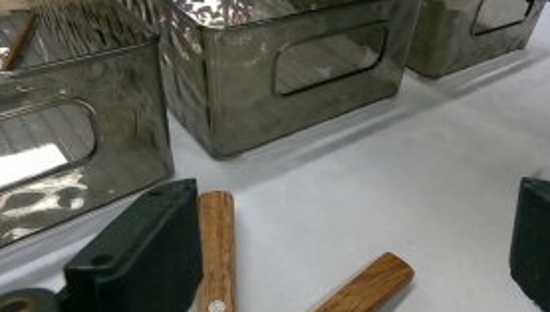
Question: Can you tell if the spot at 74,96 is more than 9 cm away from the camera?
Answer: Yes.

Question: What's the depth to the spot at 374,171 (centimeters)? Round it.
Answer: 24

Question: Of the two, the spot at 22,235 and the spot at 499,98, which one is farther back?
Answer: spot at 499,98

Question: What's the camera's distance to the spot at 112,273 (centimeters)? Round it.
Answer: 7

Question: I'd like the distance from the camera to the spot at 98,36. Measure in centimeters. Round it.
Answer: 25

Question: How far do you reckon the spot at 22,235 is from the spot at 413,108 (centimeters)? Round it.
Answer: 24

